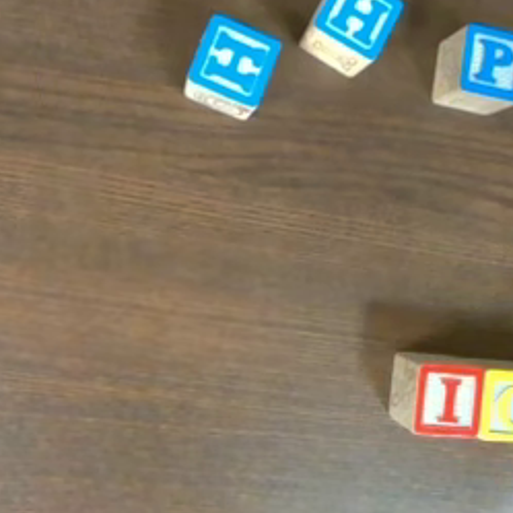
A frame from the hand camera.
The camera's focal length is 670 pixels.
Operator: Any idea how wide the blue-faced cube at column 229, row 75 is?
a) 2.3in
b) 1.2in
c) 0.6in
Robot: b
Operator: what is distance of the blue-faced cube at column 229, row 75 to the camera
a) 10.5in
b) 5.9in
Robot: a
